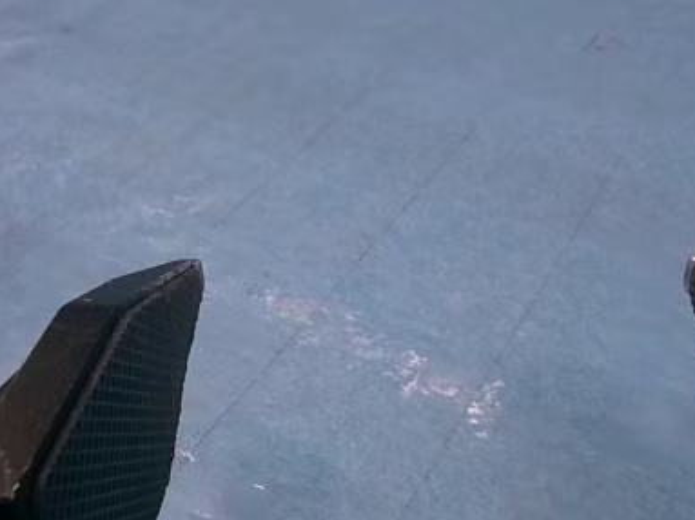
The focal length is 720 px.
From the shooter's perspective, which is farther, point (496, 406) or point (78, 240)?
point (78, 240)

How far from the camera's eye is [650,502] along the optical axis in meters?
0.133

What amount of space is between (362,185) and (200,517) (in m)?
0.101

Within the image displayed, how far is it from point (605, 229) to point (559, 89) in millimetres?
67

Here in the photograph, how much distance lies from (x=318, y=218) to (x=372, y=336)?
0.045 metres

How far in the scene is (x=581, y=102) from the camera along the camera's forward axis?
225mm

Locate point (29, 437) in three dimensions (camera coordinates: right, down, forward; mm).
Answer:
(-28, 15, 64)

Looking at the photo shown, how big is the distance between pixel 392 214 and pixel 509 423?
6.9cm

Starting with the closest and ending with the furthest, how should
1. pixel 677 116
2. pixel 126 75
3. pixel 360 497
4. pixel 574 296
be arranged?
pixel 360 497 → pixel 574 296 → pixel 677 116 → pixel 126 75

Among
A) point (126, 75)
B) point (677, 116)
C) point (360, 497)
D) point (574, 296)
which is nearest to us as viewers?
point (360, 497)

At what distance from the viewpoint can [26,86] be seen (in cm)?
26.4

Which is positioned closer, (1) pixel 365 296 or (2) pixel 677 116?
(1) pixel 365 296

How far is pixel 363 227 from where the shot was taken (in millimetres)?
194

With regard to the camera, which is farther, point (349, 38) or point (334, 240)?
point (349, 38)

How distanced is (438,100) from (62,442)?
191 mm

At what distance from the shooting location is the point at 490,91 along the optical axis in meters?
0.234

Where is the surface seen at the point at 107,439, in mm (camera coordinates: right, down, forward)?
(-24, 18, 73)

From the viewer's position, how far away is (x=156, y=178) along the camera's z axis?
0.218m

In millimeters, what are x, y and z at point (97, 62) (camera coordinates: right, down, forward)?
(-96, -76, 272)

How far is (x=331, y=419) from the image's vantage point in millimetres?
154

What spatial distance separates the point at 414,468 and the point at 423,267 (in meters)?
0.055

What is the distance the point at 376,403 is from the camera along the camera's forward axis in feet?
0.510

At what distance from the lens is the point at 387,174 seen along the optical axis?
20.9 cm
